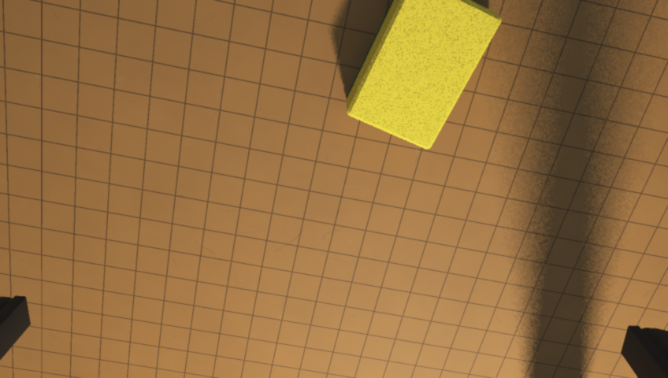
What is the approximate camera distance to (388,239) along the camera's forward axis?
0.45 meters

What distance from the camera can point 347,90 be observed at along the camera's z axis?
39.6cm

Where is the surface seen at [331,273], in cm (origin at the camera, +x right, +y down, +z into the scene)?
(-0.2, 6.6, 45.9)

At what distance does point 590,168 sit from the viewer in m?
0.42

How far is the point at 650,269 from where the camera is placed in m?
0.46

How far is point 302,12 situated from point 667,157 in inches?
10.80

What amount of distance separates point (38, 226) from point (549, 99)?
37.7 cm

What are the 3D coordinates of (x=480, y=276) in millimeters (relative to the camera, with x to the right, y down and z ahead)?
(114, 68, 460)

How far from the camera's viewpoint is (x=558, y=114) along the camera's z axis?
0.40 m

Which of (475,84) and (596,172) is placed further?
(596,172)

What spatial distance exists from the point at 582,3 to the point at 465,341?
272mm

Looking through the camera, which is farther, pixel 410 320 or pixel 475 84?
pixel 410 320

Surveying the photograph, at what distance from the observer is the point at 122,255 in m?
0.45

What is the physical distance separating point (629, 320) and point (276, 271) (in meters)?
0.29

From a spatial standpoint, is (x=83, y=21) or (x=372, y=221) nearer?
(x=83, y=21)

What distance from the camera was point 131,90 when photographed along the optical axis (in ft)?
1.30

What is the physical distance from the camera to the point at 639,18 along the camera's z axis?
0.38m

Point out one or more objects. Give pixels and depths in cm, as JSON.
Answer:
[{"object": "sponge", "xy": [420, 66], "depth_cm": 35.6}]
